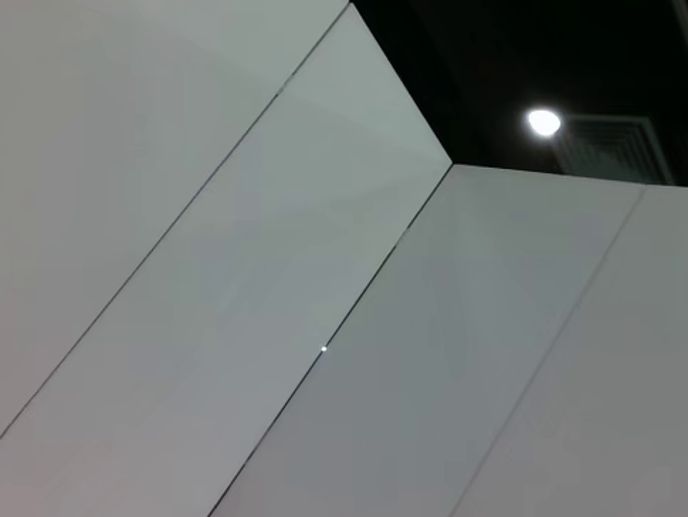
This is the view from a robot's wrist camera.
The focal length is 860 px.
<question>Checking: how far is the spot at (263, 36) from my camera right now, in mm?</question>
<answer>1334 mm</answer>
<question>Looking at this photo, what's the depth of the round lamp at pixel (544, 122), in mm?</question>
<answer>3476 mm</answer>
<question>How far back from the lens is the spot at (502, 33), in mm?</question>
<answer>3225 mm</answer>
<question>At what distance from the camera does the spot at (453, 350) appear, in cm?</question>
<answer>134.7 cm</answer>
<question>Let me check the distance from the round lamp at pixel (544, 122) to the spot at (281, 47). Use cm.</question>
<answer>230.4 cm</answer>
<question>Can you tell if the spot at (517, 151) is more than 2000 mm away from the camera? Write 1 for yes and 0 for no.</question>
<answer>1</answer>
